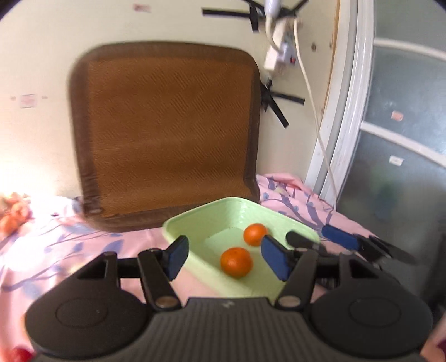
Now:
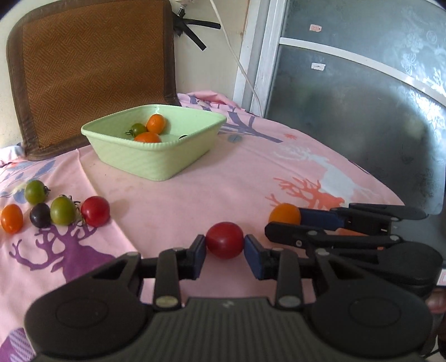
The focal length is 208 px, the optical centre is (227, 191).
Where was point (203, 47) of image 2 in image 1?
[285, 124]
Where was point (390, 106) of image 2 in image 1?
out of view
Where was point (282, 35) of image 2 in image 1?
[363, 119]
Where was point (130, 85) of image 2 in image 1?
[210, 161]
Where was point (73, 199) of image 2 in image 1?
hidden
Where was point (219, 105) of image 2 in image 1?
[294, 190]
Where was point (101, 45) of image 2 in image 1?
[182, 110]
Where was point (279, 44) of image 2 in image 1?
[359, 129]
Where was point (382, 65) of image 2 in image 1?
out of view
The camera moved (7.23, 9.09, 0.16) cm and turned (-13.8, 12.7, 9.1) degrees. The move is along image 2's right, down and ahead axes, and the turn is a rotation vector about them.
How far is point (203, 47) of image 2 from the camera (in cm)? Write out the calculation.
Same point in image 1: (285, 124)
Lens distortion: too large to triangulate
Depth by eye ≈ 47.6 cm
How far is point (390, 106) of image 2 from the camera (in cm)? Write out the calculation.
Same point in image 1: out of view, so can't triangulate
Depth by eye ≈ 35.5 cm
